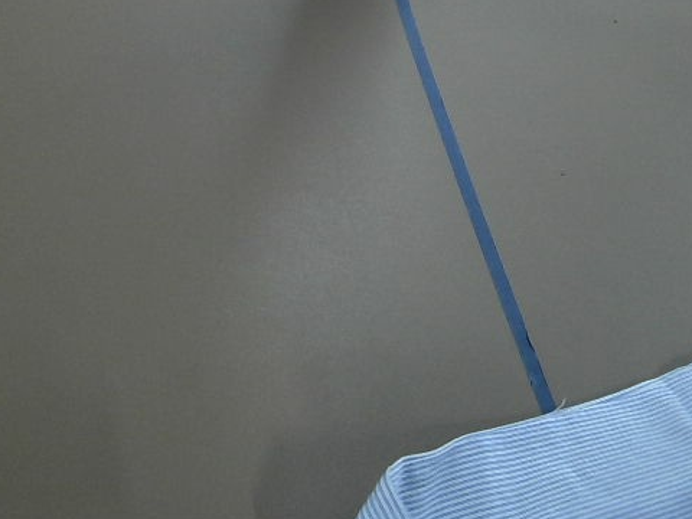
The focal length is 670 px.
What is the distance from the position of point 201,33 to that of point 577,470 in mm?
307

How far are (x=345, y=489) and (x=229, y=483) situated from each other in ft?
0.17

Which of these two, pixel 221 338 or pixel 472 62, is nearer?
pixel 221 338

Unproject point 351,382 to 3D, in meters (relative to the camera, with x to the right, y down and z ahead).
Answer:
(0.002, 0.058, 0.316)

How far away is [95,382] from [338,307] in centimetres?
11.9

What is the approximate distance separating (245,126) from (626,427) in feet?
0.83

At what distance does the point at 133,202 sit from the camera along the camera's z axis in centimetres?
31.9

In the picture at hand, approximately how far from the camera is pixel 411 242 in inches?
14.39

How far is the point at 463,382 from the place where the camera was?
1.106 ft

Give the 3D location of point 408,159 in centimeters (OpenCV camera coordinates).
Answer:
(3.6, -5.8, 39.2)

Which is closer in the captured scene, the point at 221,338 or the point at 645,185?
the point at 221,338

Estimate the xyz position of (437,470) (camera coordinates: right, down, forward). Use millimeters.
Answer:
(41, 94, 299)

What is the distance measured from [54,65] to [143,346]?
15.9 centimetres

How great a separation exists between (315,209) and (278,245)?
31 millimetres

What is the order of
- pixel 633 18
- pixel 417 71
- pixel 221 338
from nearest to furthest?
pixel 221 338 → pixel 417 71 → pixel 633 18

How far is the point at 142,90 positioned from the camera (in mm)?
351

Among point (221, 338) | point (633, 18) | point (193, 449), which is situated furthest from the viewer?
point (633, 18)

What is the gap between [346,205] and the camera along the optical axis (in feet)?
1.19

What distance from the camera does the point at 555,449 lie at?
33.1 centimetres

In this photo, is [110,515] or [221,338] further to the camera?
[221,338]

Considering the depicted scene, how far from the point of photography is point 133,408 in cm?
27.7

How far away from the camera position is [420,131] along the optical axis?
405mm

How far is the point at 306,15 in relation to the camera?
418 millimetres
